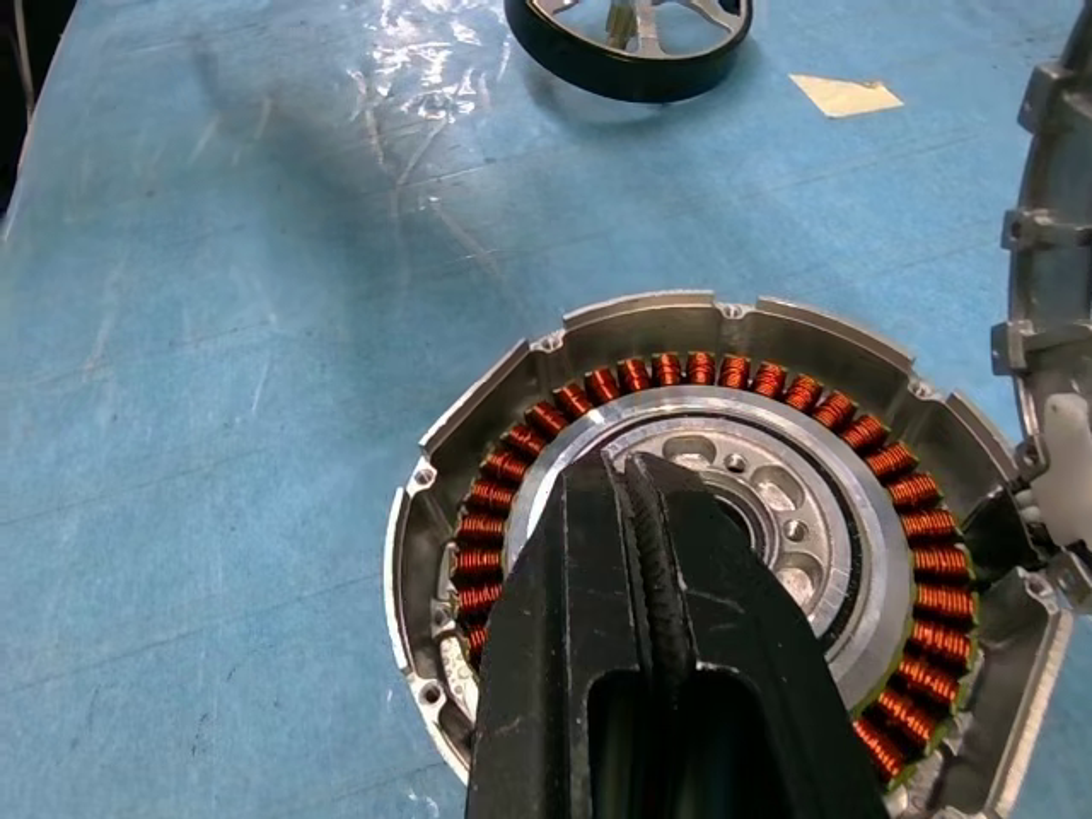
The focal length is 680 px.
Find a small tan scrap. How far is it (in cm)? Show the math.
Location: (845, 94)
Opposite edges: (805, 94), (902, 105)
Apparent span = sqrt((902 - 805)^2 + (105 - 94)^2) = 98 px
Real span ≈ 3.0 cm
Depth = focal length * real span / apparent span = 680 * 3.0 / 98 = 20.8 cm
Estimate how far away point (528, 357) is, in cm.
12.5
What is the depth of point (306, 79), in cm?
26.0
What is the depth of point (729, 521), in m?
0.078
